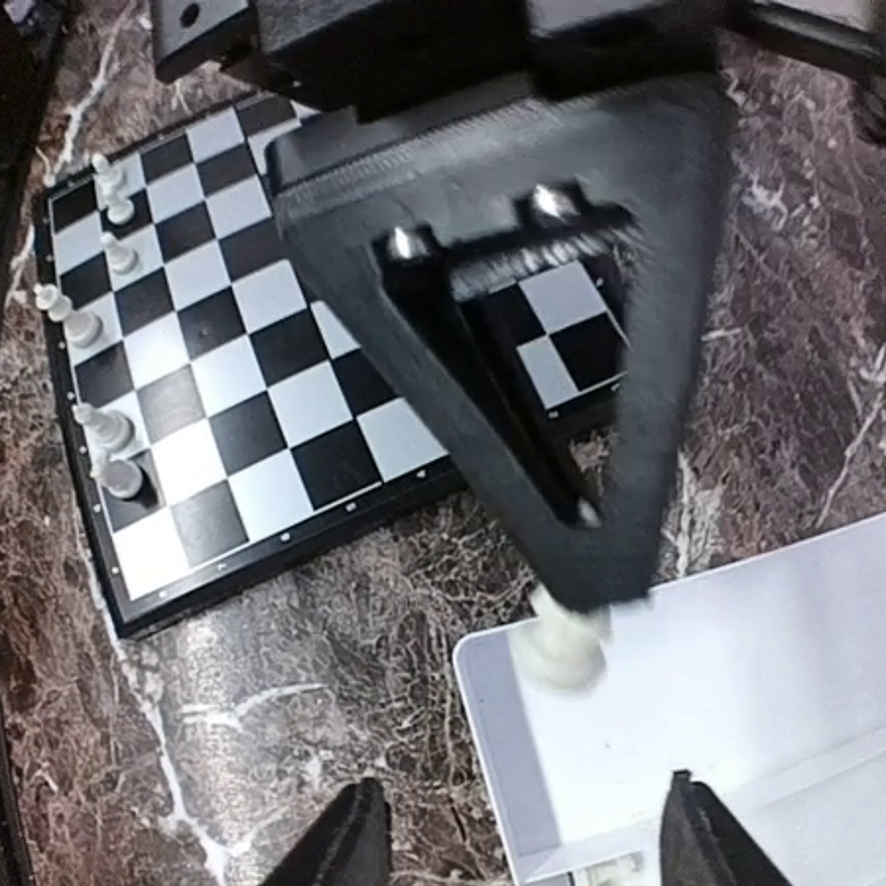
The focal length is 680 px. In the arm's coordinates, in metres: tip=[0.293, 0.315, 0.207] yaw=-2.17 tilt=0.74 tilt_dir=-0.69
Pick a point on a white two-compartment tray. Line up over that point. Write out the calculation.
White two-compartment tray: pixel (798, 674)
Going straight down, the gripper lands at: (490, 721)
Gap right in the image ≈ 0.142 m
Gap up in the image ≈ 0.016 m
Image right, in the arm's axes = (cos(yaw), sin(yaw)) = (cos(-2.17), sin(-2.17)) = (-0.564, -0.826)
Image up, in the arm's axes = (-sin(yaw), cos(yaw)) = (0.826, -0.564)
Move = gap right · image right + gap up · image up = 0.142 · (-0.564, -0.826) + 0.016 · (0.826, -0.564) = (-0.067, -0.126) m
Goal = tip + move = (0.293, 0.315) + (-0.067, -0.126) = (0.226, 0.189) m
Length of the move = √((-0.067)² + (-0.126)²) = 0.143 m
Lined up before the move (within 0.02 m)? 0.143 ≥ 0.02, so no
